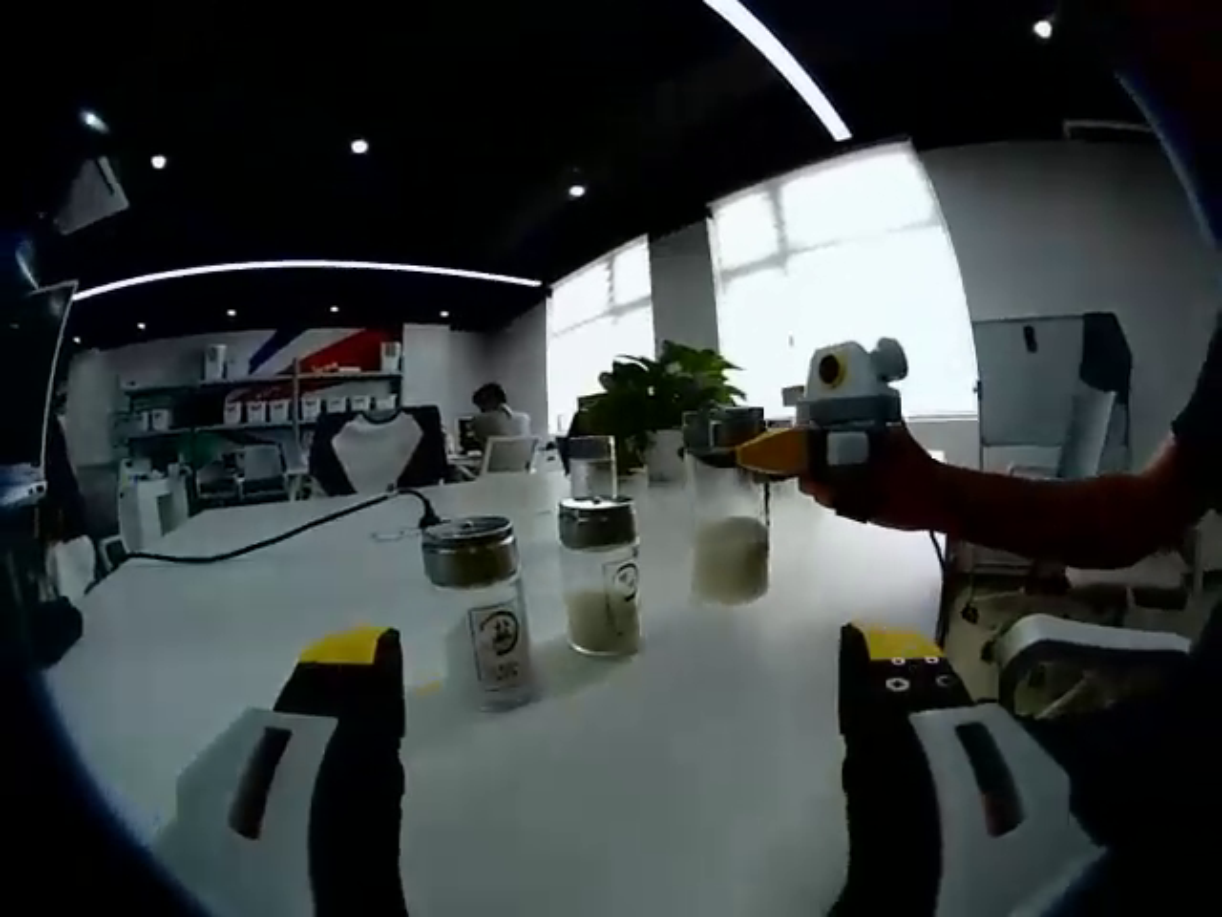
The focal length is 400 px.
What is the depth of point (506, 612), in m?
0.160
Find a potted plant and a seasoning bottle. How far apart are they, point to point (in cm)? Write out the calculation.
Potted plant: at (642, 402), depth: about 101.1 cm
Seasoning bottle: at (600, 572), depth: about 20.5 cm
Difference across the image: about 20.8 cm
Depth difference = 101.1 - 20.5 = 80.6 cm
Distance = sqrt(difference across the image^2 + depth difference^2) = sqrt(20.8^2 + 80.6^2) = 83.2 cm
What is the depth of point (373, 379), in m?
4.160
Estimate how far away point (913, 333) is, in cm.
173.5
